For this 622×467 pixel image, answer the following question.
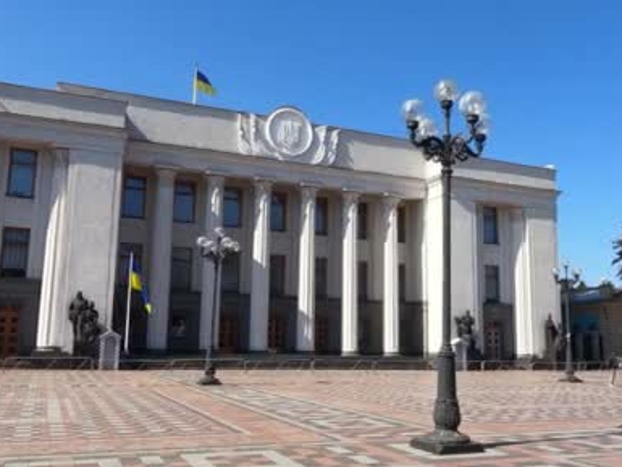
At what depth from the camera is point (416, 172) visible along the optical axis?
135ft

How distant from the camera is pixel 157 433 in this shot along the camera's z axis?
1016 centimetres

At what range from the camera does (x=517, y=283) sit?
139 ft

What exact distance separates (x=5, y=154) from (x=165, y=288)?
1043 cm

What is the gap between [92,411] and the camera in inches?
515

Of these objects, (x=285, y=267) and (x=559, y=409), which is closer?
(x=559, y=409)

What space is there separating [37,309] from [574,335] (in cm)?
3980

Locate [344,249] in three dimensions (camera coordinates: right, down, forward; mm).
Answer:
(2086, 999, 38099)

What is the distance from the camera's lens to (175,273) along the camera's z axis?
3517 centimetres

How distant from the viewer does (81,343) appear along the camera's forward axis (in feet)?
96.4

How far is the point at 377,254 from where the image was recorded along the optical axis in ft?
132

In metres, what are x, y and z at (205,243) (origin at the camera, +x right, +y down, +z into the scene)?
(-3.95, 0.37, 23.45)

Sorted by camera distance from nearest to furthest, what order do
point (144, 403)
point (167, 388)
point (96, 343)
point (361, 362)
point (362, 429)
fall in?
1. point (362, 429)
2. point (144, 403)
3. point (167, 388)
4. point (96, 343)
5. point (361, 362)

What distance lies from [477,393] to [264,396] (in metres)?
7.20

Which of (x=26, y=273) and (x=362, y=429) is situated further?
(x=26, y=273)

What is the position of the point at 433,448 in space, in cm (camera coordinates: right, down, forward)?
(176, 307, 881)

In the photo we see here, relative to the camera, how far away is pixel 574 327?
5082 centimetres

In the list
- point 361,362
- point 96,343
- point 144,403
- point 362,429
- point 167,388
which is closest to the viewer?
point 362,429

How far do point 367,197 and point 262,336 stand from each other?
463 inches

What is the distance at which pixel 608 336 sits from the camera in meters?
48.0

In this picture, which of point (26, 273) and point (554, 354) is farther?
point (554, 354)

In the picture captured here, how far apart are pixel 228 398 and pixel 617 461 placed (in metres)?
10.5

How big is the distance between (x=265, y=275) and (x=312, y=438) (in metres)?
25.8
